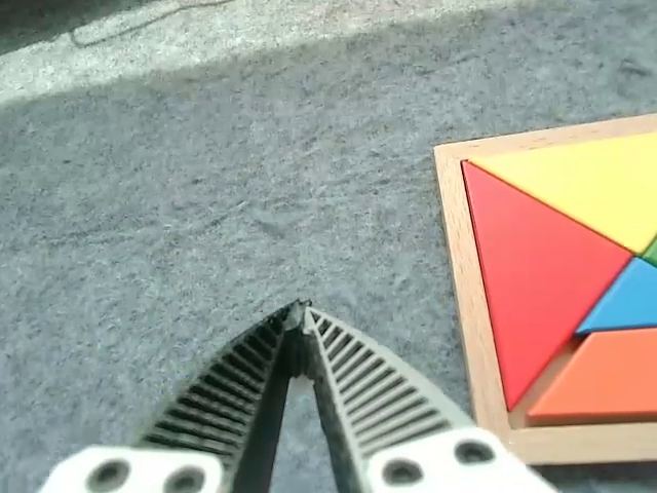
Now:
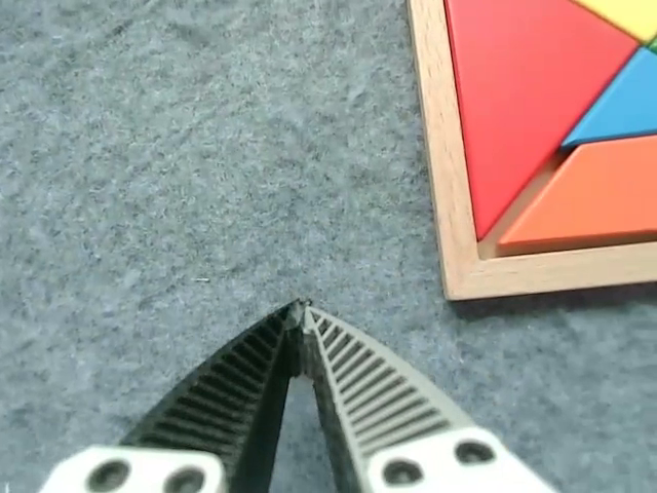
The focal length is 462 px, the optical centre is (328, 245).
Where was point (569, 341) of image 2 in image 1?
out of view
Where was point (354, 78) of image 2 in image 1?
[399, 268]
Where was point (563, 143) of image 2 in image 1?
[577, 330]
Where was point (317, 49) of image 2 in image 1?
[370, 244]
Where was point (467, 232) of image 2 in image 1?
[498, 403]
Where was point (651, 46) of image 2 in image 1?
[643, 257]
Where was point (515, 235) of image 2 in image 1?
[542, 408]
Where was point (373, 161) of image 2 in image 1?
[414, 335]
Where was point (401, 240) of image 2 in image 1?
hidden
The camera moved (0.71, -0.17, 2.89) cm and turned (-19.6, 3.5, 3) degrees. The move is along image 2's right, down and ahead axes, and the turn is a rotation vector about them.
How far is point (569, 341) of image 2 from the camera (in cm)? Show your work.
Match in image 1: out of view, so can't triangulate
Depth by eye ≈ 12.7 cm
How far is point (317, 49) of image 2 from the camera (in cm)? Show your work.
Match in image 1: (370, 244)
Lens distortion: small
With the camera's turn undone = (370, 244) rotated by (19.6, -3.5, -3) degrees = (339, 78)
Parallax in y = 78 - 49 = 29 px
Pixels from centre = 78 - 245 = -167 px
Depth = (focal length · move down - pixels from centre · move ahead) / parallax = (462 · (-0.17) - (-167) · 2.89) / 29 = (-78.54 - (-482.63)) / 29 = 404.09 / 29 = 13.9 cm
